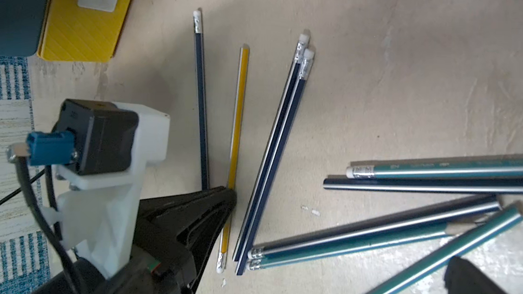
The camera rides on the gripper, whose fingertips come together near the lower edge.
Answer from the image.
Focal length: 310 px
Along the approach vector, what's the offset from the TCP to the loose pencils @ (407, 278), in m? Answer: 0.060 m
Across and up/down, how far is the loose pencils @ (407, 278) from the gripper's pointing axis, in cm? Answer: Right by 6.4 cm, then down by 8.3 cm
